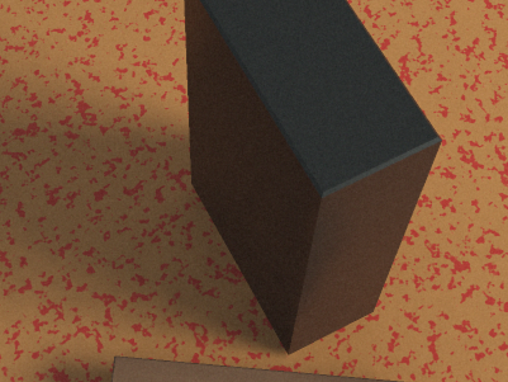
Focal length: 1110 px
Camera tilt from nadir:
25 degrees
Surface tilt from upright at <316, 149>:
90 degrees
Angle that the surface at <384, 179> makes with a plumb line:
0 degrees
